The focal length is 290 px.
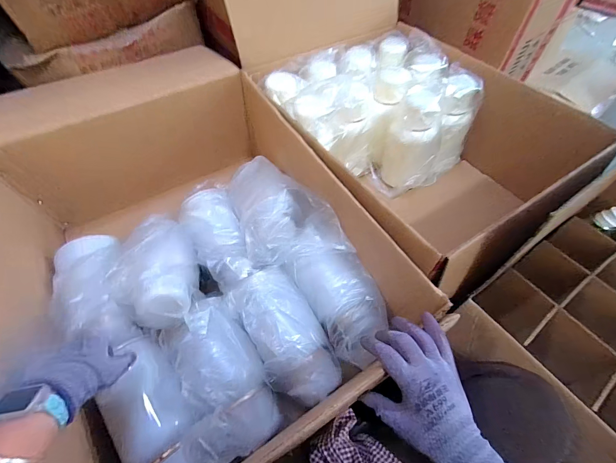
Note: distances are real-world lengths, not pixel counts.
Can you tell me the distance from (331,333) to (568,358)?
1.413ft

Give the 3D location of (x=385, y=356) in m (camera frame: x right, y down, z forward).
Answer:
(0.093, 0.151, 0.352)

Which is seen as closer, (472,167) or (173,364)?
(173,364)

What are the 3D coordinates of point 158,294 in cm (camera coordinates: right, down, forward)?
(-23.2, 9.8, 45.5)

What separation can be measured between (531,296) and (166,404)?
666mm

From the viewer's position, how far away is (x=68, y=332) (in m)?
0.465

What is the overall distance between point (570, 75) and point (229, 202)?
1936 mm

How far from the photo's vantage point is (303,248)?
0.566m

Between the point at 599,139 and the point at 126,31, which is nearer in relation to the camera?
the point at 599,139

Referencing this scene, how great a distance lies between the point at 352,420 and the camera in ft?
1.480

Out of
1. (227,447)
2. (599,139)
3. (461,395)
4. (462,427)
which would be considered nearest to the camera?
(462,427)

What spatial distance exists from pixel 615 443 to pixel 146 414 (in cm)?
68.5

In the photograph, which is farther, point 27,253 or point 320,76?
point 320,76

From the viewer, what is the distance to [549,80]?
1505mm

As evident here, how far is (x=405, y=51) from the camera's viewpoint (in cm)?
84.0

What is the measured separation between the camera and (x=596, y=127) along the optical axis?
0.609 m

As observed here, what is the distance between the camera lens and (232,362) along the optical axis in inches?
18.81

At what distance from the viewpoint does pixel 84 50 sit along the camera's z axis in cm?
73.6

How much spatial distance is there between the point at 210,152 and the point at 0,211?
1.349 feet

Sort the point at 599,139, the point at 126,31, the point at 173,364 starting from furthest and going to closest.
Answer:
1. the point at 126,31
2. the point at 599,139
3. the point at 173,364

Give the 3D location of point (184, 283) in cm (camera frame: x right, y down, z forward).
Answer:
(-20.5, 8.6, 48.4)

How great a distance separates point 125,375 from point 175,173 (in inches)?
18.38

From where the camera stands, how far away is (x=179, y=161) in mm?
728
